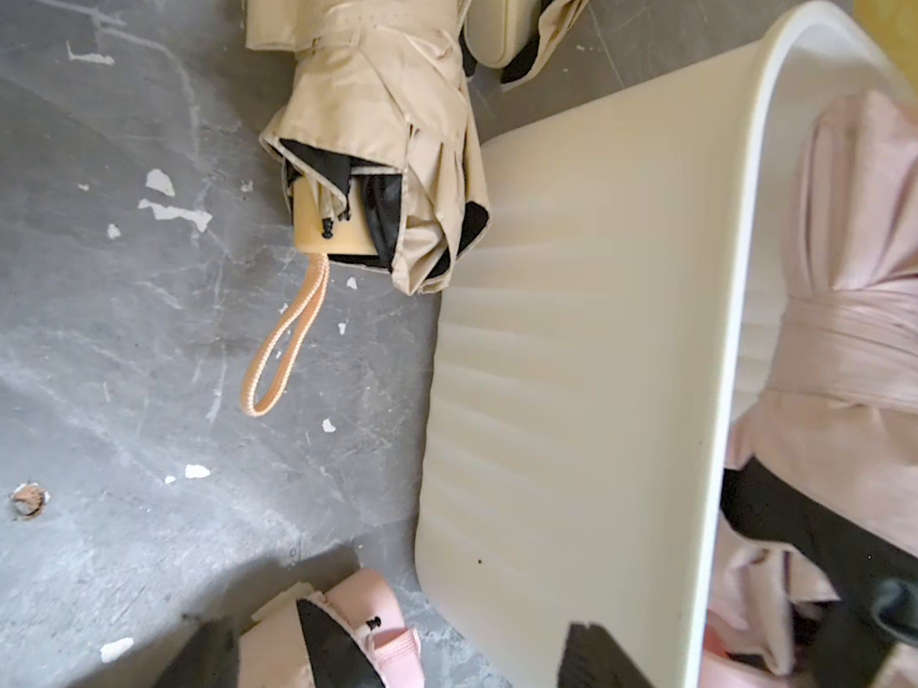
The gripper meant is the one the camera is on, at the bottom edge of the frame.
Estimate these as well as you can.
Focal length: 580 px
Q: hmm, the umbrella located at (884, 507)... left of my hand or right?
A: right
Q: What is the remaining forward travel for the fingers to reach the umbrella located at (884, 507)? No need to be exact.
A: 6cm
